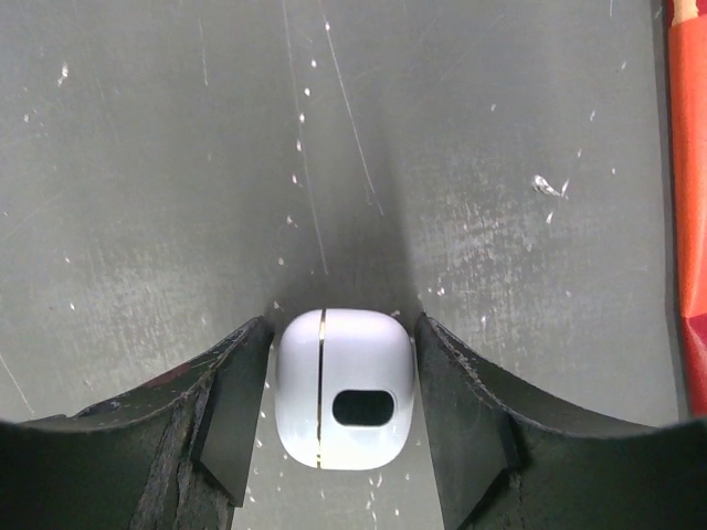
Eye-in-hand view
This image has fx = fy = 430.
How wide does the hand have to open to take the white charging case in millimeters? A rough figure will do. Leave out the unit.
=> 44
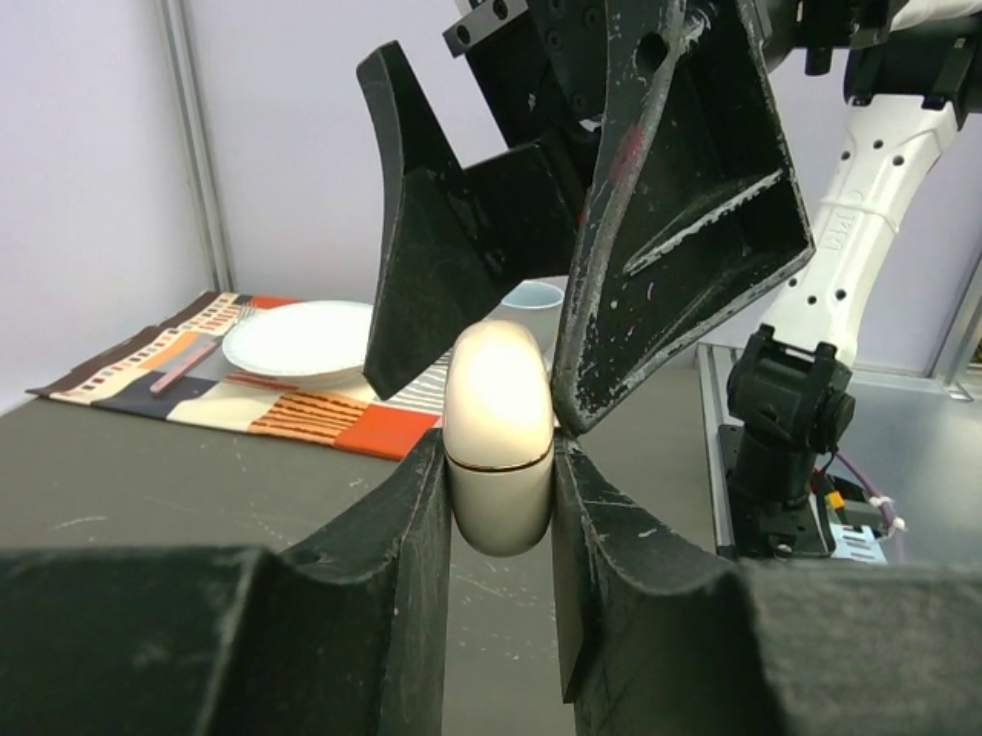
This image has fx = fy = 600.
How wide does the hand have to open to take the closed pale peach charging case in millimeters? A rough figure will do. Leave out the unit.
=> 23
